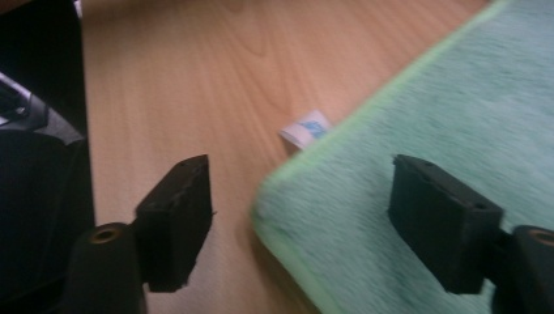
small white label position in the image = x=307, y=127
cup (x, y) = cup not found
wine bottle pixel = not in the image
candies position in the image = candies not visible
